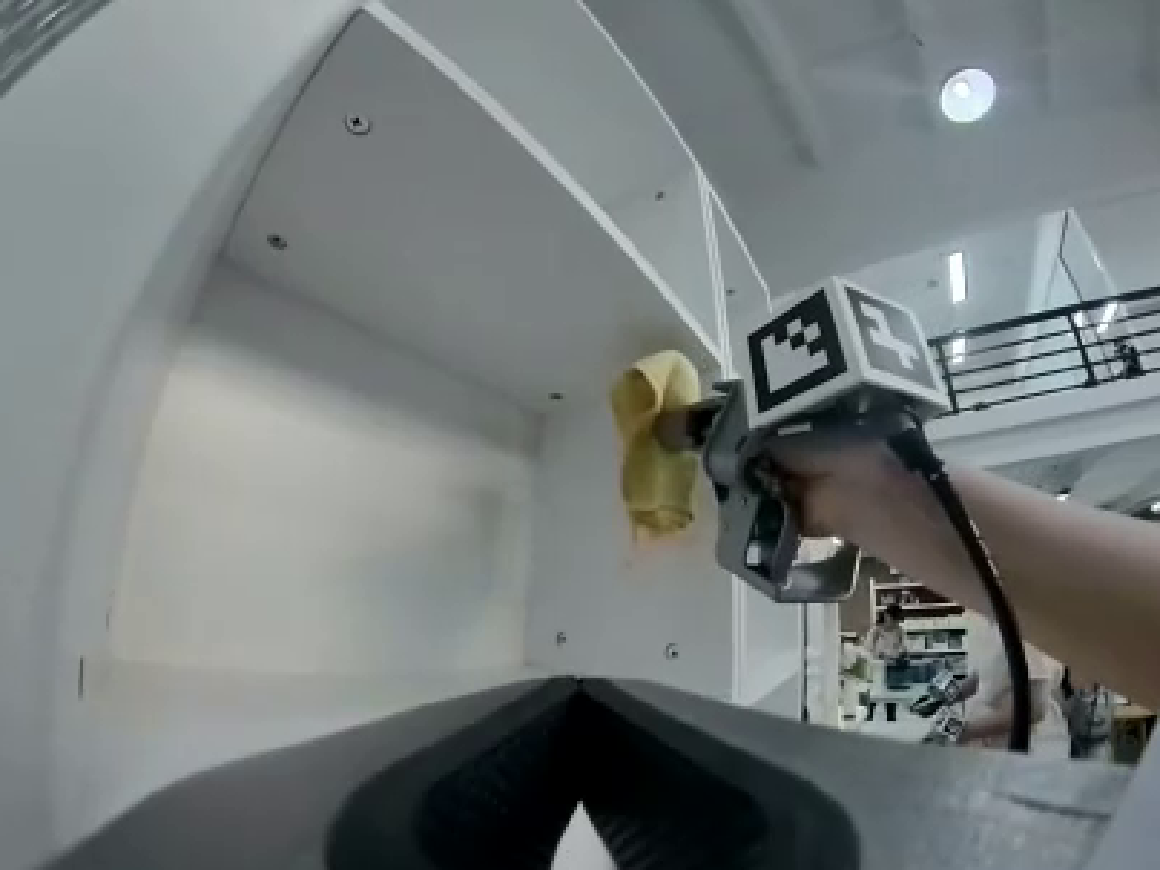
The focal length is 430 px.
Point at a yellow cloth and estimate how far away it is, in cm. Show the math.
Pixel: (658, 478)
Opposite edges: (654, 357), (654, 535)
Apparent size = 535 - 357 = 178 px
True size ≈ 14.6 cm
Depth = focal length * true size / apparent size = 430 * 14.6 / 178 = 35.3 cm
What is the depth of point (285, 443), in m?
0.31
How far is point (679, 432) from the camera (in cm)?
32.2
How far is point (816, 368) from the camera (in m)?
0.18
